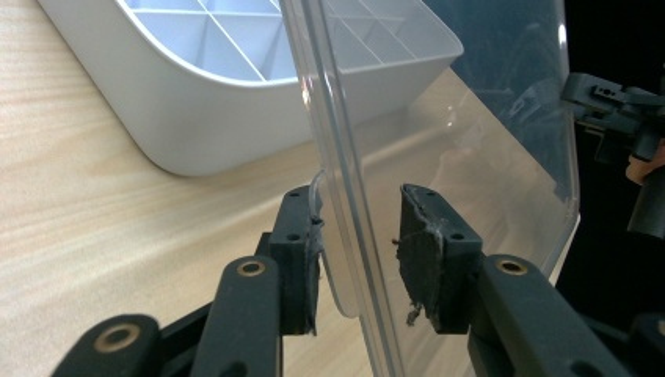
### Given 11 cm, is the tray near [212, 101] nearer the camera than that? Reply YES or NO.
NO

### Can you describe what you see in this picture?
My black gripper is open around the edge of a clear plastic lid or panel, with a white compartmented box on a light wooden table behind it.

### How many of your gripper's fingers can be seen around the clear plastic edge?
Two

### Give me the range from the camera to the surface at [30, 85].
17.8 cm

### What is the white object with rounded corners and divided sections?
A compartmented storage box

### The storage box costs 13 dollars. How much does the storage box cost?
The storage box costs 13 dollars.

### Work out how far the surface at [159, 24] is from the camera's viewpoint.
18.0 cm

